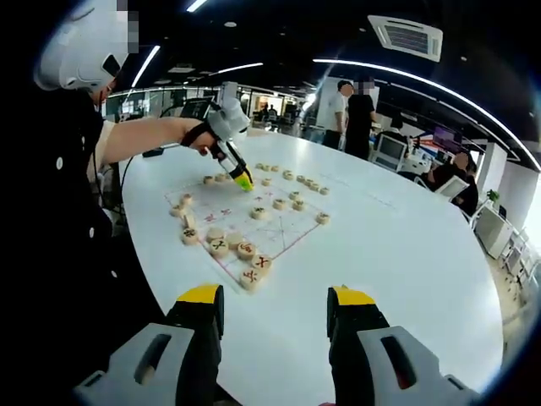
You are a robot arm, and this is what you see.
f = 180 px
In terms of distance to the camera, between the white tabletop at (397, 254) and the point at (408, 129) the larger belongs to the point at (408, 129).
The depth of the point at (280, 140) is 106.0 cm.
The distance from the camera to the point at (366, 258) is 26.4 cm.
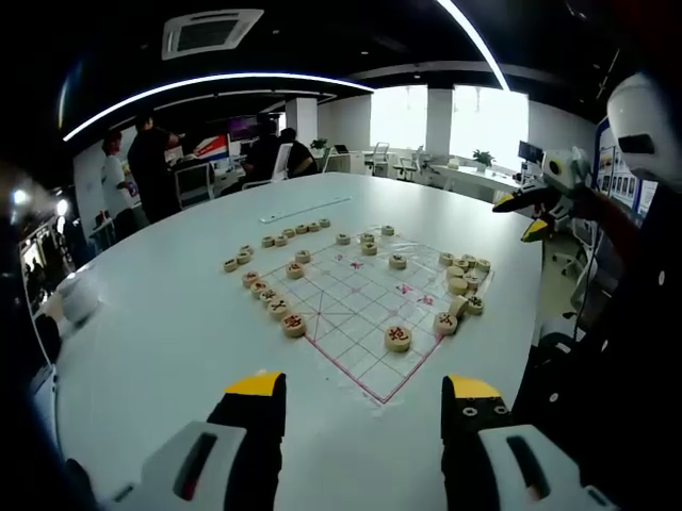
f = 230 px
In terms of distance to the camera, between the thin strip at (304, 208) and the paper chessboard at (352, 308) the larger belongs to the thin strip.
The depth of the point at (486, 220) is 55.3 cm.
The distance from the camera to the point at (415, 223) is 50.3 cm.
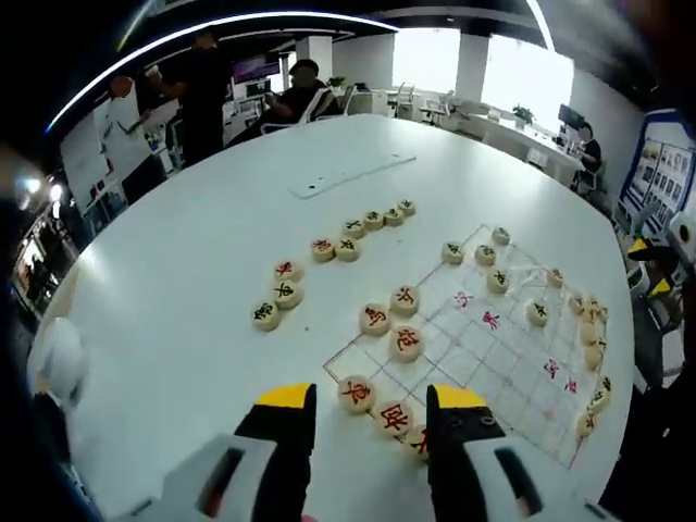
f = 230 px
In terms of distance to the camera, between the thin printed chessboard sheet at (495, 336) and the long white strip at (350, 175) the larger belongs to the long white strip.
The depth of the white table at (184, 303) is 20.5 cm.
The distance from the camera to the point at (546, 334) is 18.5 cm.
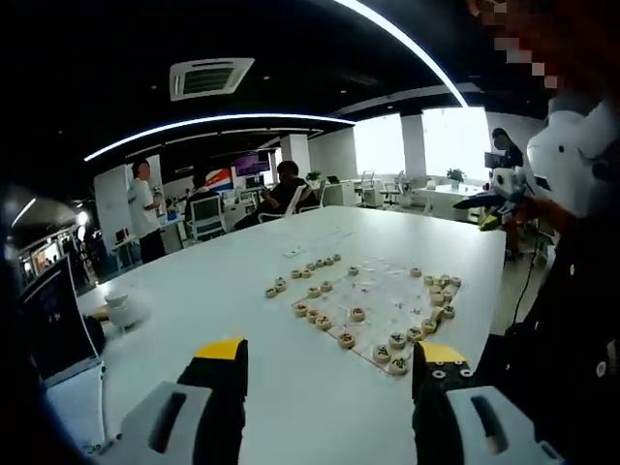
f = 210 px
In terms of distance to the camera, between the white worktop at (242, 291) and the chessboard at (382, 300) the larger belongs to the white worktop.
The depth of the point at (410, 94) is 287.7 cm.
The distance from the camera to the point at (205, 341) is 30.5 cm.
